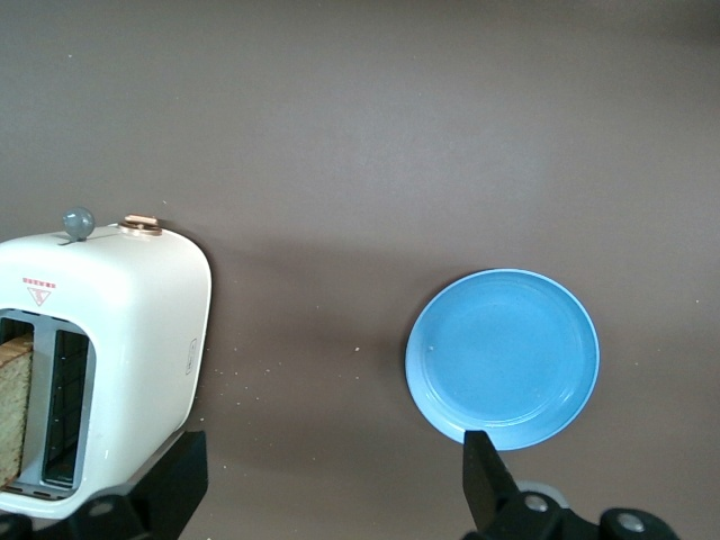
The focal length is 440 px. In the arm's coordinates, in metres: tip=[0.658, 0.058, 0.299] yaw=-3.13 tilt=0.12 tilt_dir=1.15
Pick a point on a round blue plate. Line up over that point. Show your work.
Round blue plate: at (503, 358)
Spot straight below the gripper: (368, 277)
Offset right in the image ≈ 0.145 m
Offset up in the image ≈ -0.090 m
Image right, in the arm's axes = (cos(yaw), sin(yaw)) = (cos(-3.13), sin(-3.13)) = (-1.000, -0.012)
Image up, in the arm's axes = (-sin(yaw), cos(yaw)) = (0.012, -1.000)
Move = offset right × image right + offset up × image up = 0.145 × (-1.000, -0.012) + (-0.090) × (0.012, -1.000) = (-0.146, 0.088) m
Target = tip + move = (0.658, 0.058) + (-0.146, 0.088) = (0.512, 0.146) m
Length of the move = √((-0.146)² + 0.088²) = 0.170 m
Lined up already (within 0.02 m)? 0.170 ≥ 0.02, so no
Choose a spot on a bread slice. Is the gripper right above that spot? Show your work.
Bread slice: at (12, 407)
Spot straight below the gripper: (368, 277)
Offset right in the image ≈ -0.255 m
Offset up in the image ≈ -0.060 m
Image right, in the arm's axes = (cos(yaw), sin(yaw)) = (cos(-3.13), sin(-3.13)) = (-1.000, -0.012)
Image up, in the arm's axes = (-sin(yaw), cos(yaw)) = (0.012, -1.000)
Move = offset right × image right + offset up × image up = -0.255 × (-1.000, -0.012) + (-0.060) × (0.012, -1.000) = (0.254, 0.063) m
Target = tip + move = (0.658, 0.058) + (0.254, 0.063) = (0.912, 0.121) m
Length of the move = √(0.254² + 0.063²) = 0.262 m
Lined up (within 0.02 m)? 0.262 ≥ 0.02, so no
